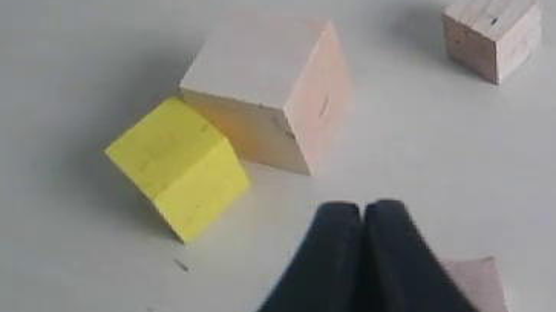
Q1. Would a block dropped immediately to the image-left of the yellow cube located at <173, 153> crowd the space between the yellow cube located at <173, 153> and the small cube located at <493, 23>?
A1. no

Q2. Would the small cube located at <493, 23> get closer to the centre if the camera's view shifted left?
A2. no

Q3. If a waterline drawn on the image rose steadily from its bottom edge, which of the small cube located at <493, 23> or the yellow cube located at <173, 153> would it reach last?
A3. the small cube

